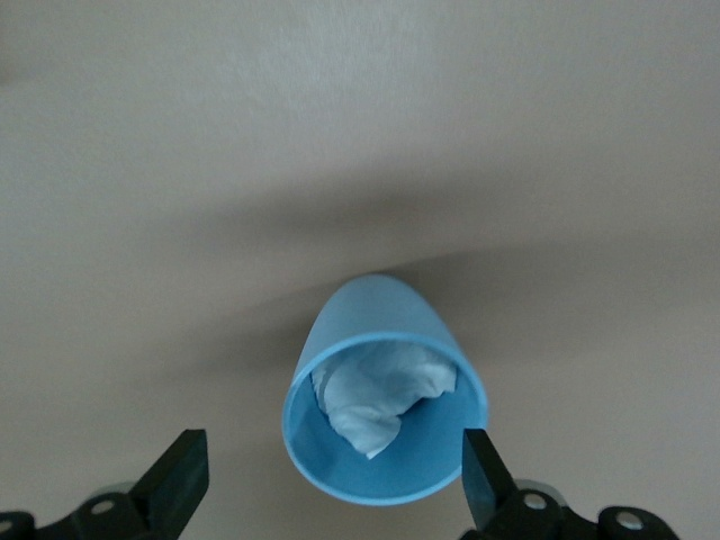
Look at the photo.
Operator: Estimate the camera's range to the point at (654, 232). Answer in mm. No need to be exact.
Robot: 251mm
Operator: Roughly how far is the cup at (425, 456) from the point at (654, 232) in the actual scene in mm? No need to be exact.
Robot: 184mm
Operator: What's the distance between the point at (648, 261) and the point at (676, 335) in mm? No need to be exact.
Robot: 58mm
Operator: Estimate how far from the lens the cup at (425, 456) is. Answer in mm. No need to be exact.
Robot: 202mm
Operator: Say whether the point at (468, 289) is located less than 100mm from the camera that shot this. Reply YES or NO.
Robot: NO
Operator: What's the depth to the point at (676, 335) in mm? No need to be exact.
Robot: 273mm
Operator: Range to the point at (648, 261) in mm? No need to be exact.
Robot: 256mm
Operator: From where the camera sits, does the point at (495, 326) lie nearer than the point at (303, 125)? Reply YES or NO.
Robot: NO
